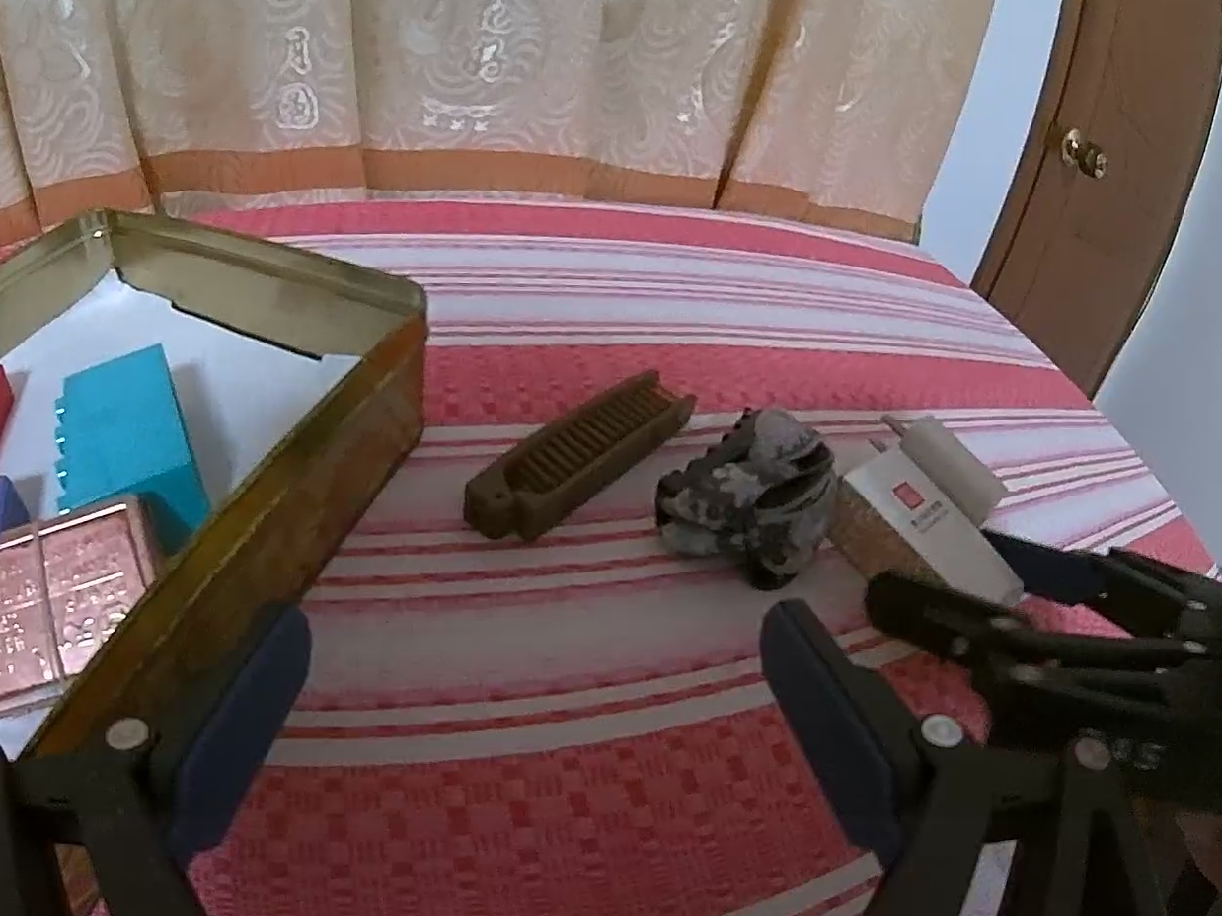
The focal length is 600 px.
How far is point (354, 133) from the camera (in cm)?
33.9
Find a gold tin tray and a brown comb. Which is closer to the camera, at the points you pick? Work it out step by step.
Gold tin tray: pixel (272, 534), depth ≈ 12.8 cm
Brown comb: pixel (585, 449), depth ≈ 19.6 cm
Compare the depths: 12.8 < 19.6
Closer: gold tin tray
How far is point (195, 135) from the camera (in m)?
0.315
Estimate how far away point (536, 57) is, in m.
0.331
